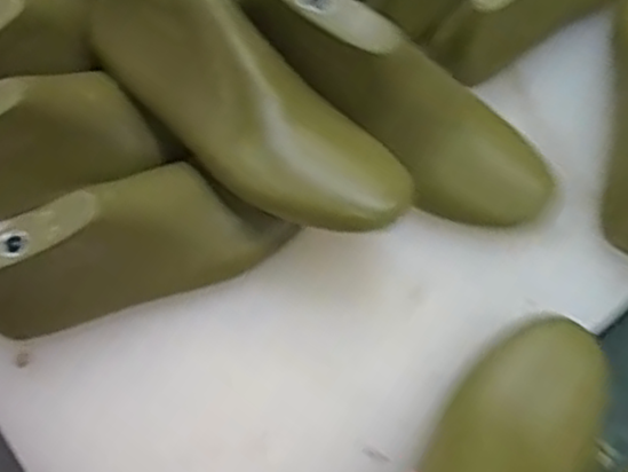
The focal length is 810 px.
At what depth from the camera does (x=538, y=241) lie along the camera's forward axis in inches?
21.76

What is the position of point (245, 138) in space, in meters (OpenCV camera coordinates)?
(-0.040, -0.057, 0.466)

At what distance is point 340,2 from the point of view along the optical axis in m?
0.464

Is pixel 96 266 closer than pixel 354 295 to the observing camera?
Yes

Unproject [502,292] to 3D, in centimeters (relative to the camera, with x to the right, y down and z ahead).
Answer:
(11.5, 3.3, 54.4)

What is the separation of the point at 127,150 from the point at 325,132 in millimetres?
134

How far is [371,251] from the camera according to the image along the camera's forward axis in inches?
20.96

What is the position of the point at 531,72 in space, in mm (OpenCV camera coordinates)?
(157, -121, 620)

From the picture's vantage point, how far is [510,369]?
18.99 inches

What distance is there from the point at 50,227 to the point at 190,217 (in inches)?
3.36

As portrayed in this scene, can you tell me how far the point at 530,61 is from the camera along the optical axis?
24.47 inches

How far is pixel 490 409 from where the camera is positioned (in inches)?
18.50

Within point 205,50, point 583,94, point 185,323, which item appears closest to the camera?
point 205,50

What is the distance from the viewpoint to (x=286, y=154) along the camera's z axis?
1.538 ft

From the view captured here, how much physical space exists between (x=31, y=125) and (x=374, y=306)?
24.2 centimetres

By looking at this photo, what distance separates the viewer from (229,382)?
0.500 metres

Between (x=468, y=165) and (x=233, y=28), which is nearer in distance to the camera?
(x=233, y=28)

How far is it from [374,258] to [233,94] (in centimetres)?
14.5

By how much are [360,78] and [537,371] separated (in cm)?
18.7

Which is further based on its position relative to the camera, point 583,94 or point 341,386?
point 583,94

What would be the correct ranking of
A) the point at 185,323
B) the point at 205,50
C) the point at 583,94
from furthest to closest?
1. the point at 583,94
2. the point at 185,323
3. the point at 205,50

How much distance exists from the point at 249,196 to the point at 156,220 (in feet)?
0.194

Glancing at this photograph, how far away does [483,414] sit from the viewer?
46.9 centimetres
